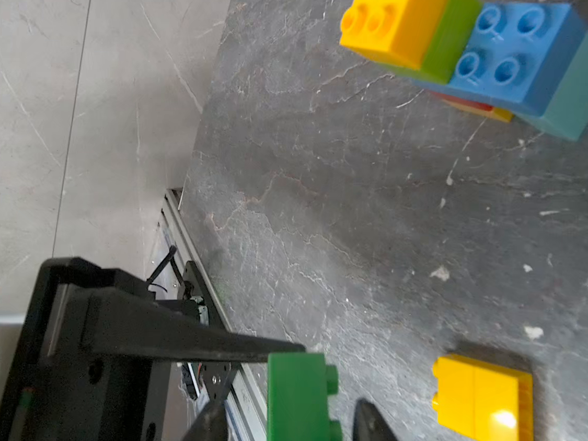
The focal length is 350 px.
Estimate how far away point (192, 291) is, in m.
0.497
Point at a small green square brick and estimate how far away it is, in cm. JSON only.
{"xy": [302, 436], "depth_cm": 11.1}
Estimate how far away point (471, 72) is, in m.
0.138
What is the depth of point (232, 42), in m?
0.501
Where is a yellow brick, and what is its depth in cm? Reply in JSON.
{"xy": [390, 22], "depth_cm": 12.9}
